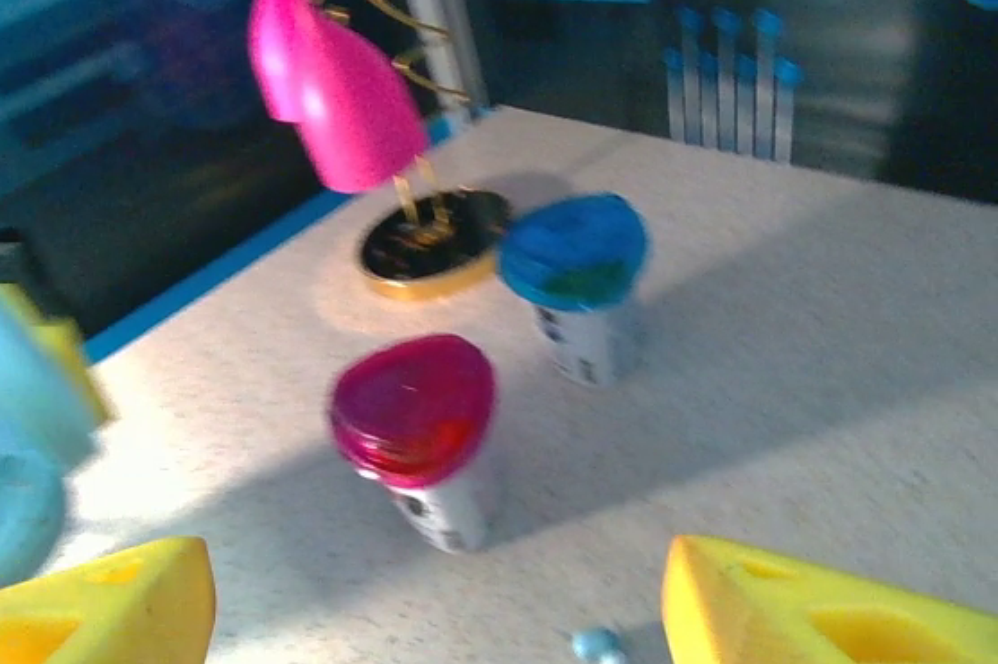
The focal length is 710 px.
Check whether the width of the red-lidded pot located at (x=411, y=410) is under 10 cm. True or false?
True.
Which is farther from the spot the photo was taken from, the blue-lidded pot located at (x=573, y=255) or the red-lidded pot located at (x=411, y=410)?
The blue-lidded pot.
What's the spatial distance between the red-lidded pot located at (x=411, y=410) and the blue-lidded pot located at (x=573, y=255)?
5.9 in.
